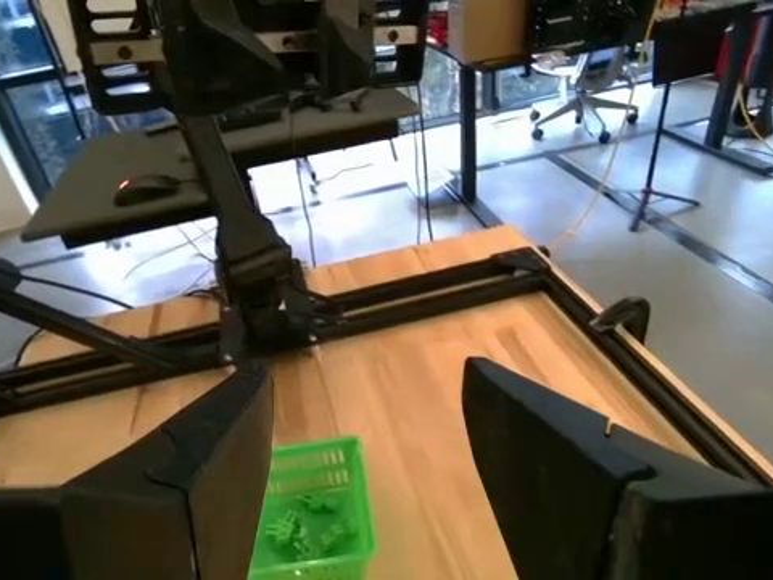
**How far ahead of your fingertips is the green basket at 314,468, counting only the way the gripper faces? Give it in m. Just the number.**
0.292

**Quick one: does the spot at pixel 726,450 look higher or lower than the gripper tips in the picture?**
lower

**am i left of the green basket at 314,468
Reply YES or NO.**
NO

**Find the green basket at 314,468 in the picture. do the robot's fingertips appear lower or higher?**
higher

